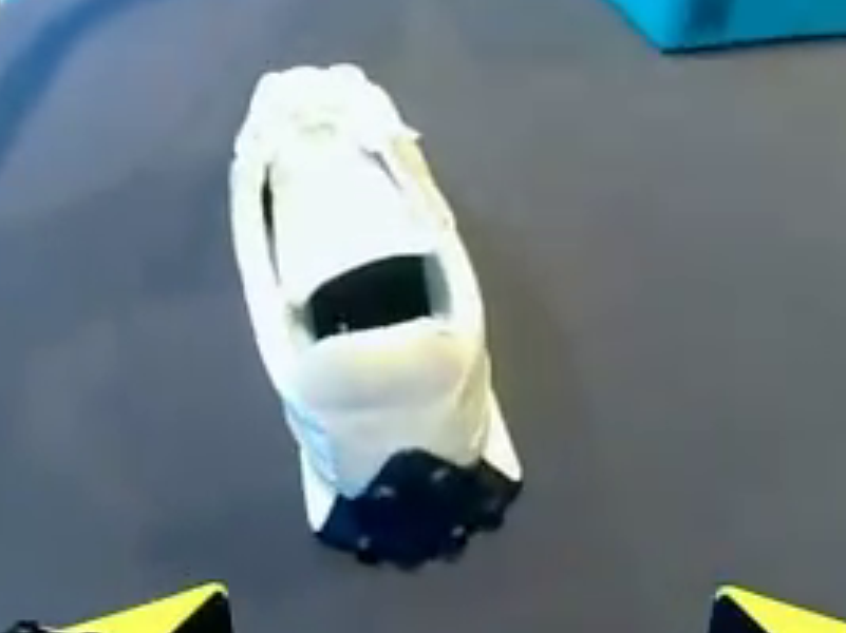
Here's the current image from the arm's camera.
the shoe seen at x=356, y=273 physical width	0.083 m
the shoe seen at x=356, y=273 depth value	0.262 m
